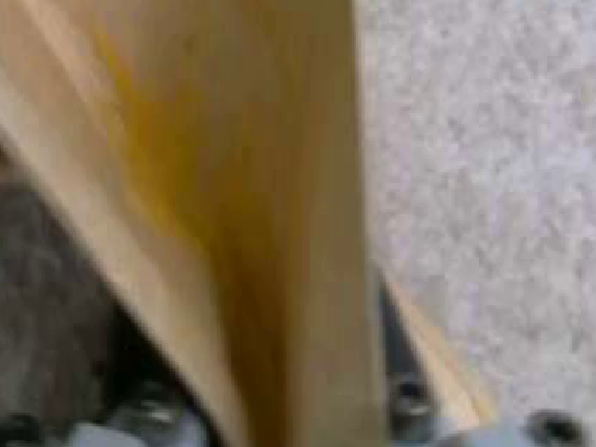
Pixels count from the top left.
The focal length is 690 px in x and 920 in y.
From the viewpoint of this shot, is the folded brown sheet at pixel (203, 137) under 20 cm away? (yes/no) yes
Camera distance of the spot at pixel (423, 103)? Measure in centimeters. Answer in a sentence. The spot at pixel (423, 103) is at a depth of 18.6 cm.
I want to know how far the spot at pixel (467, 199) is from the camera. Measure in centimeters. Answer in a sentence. From where the picture was taken, the spot at pixel (467, 199) is about 18.5 cm away.
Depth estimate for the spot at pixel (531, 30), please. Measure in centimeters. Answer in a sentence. The z-distance from the camera to the spot at pixel (531, 30) is 22.2 cm.
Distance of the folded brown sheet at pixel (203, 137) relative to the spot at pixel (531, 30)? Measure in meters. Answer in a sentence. The distance separating the spot at pixel (531, 30) and the folded brown sheet at pixel (203, 137) is roughly 0.140 m.
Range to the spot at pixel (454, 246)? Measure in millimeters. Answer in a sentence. The camera sees the spot at pixel (454, 246) at a depth of 178 mm.
